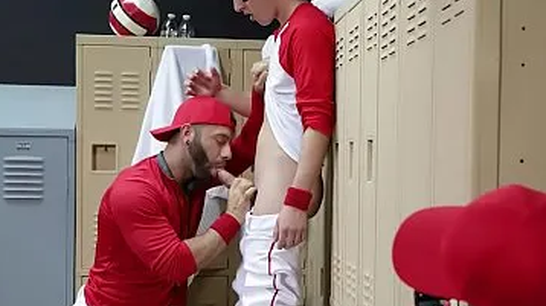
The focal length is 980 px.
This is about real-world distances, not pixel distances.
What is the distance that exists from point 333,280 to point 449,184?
3.92ft

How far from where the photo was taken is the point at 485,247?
1284 millimetres

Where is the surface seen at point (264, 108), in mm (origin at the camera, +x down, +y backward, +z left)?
(-140, -3103, 26)

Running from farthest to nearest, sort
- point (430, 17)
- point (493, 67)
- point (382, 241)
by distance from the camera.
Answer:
point (382, 241), point (430, 17), point (493, 67)

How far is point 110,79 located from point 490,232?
2699mm

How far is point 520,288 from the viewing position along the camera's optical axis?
4.10 feet

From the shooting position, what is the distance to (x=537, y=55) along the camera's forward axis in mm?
1732

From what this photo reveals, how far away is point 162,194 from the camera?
2986 mm

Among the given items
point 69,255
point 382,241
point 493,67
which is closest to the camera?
point 493,67

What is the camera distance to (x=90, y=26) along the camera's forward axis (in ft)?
16.1

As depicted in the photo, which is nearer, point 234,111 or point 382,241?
point 382,241

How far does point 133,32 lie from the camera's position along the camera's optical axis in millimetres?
3912

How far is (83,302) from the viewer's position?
10.5 ft

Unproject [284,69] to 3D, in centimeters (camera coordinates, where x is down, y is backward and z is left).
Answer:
(-24, -285, -3)

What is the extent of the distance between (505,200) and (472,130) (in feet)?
1.37

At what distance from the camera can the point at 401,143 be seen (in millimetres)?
2222

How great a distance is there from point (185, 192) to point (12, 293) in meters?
1.45

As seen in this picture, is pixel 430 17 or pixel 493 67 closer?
pixel 493 67

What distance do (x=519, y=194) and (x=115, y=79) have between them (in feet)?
8.71

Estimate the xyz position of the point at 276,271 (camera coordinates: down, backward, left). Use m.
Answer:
(0.34, -2.82, -0.01)

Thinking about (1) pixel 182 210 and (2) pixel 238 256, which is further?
(2) pixel 238 256

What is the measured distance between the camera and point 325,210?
3.09 metres

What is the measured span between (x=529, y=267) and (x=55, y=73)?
395 centimetres
